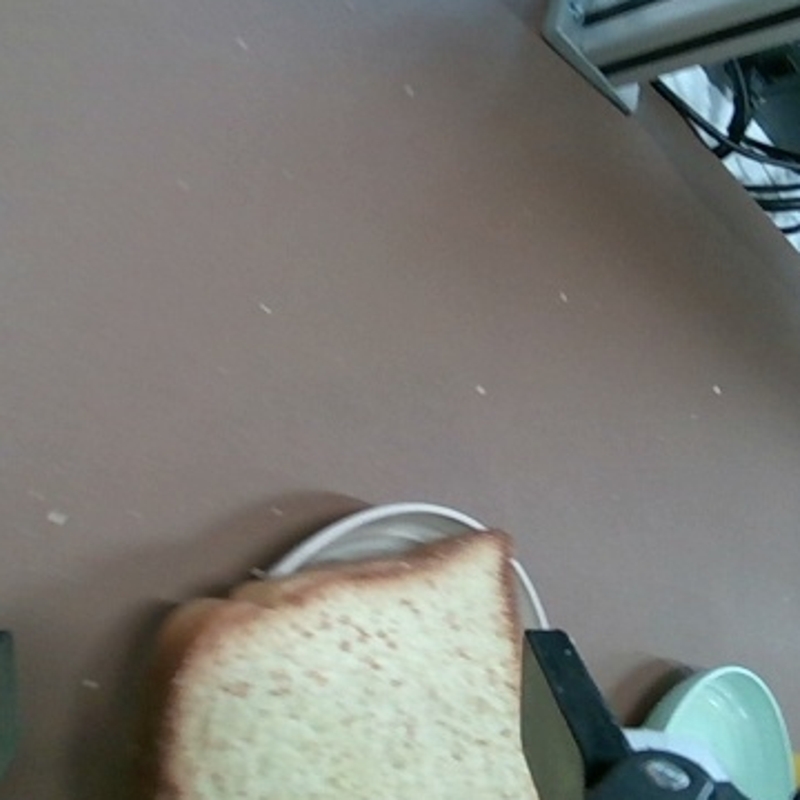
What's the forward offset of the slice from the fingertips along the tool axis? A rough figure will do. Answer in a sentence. Depth-wise, along the approach, the slice lies in front of the fingers by 10 centimetres.
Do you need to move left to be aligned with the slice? No.
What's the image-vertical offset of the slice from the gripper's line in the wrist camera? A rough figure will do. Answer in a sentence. According to the wrist camera, the slice sits relative to the claw's center line at 6 centimetres down.
